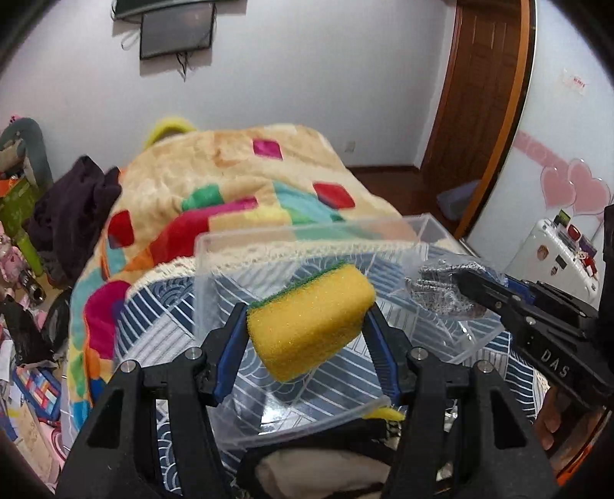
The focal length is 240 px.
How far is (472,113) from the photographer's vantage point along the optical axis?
132.5 centimetres

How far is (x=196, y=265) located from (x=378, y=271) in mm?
209

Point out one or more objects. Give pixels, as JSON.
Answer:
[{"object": "clear bin", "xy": [215, 246]}]

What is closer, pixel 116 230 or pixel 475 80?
pixel 116 230

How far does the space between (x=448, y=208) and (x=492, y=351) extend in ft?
5.292

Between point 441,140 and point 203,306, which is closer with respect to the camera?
point 203,306

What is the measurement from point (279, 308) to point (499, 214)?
137.5 cm

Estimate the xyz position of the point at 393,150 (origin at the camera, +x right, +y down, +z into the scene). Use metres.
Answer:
(0.782, -0.894, 1.934)

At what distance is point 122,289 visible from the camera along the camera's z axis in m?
0.325

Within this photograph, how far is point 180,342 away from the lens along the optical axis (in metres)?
0.181

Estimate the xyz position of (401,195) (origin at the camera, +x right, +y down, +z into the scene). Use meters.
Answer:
(0.758, -0.426, 1.771)

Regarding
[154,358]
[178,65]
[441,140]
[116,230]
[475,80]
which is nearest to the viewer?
[154,358]

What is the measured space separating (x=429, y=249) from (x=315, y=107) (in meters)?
1.471

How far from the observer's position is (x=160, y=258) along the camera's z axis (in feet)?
1.162

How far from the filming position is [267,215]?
1.084ft

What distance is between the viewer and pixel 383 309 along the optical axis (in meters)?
0.238

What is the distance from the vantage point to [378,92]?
57.40 inches

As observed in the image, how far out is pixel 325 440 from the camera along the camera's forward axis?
91 millimetres
